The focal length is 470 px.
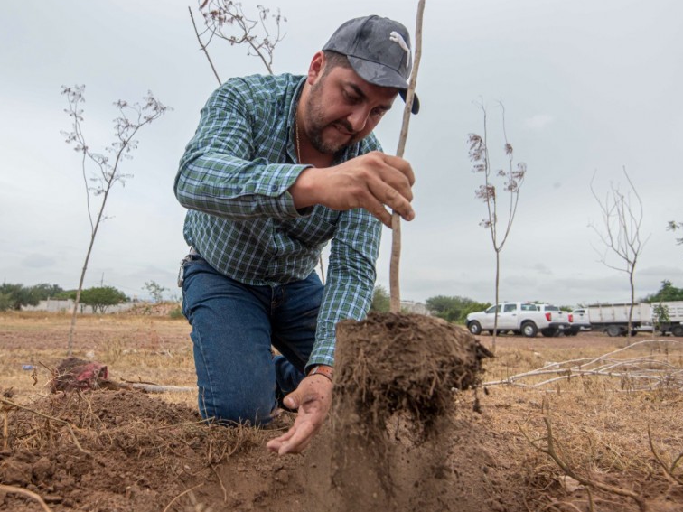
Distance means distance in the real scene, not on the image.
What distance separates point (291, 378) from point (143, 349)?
592cm

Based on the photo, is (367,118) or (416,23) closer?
(416,23)

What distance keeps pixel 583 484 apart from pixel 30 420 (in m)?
1.71

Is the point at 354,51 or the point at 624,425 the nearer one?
the point at 354,51

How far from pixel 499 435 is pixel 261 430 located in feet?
3.38

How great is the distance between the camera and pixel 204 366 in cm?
207

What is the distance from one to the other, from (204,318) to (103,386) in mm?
1091

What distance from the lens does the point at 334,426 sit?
123 cm

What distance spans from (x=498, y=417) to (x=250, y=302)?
150 centimetres

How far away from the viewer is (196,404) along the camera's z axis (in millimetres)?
2854

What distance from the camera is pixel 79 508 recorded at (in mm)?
1172

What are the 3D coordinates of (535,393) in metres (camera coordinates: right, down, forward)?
(1.45, 1.03, 3.54)

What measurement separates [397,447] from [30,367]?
489 cm

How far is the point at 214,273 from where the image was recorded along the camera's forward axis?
87.2 inches

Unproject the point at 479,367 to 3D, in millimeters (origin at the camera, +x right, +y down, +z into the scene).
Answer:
(346, 281, 1189)

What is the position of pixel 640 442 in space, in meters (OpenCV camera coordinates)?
(1.31, 0.81, 2.07)

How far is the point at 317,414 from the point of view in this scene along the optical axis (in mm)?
1491

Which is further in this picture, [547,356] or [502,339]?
[502,339]

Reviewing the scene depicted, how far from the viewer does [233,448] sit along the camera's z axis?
5.58ft

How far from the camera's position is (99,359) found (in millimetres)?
5877

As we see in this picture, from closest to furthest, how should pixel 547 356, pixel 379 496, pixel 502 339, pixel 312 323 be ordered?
pixel 379 496
pixel 312 323
pixel 547 356
pixel 502 339

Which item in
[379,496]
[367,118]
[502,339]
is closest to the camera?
[379,496]

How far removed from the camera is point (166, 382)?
4162 mm
